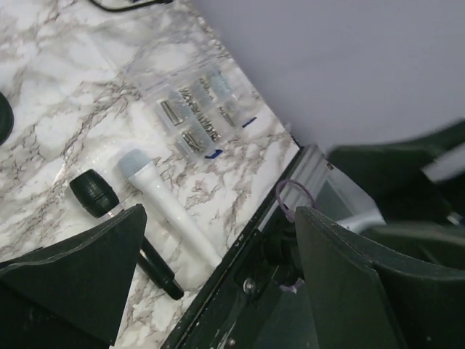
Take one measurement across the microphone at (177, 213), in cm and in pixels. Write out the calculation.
True span ≈ 23.0 cm
Opposite edges: (125, 155), (220, 260)
Span in the image = √((220 − 125)² + (260 − 155)²) = 142 px
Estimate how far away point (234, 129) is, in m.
0.592
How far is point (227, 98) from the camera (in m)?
0.600
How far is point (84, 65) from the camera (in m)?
0.444
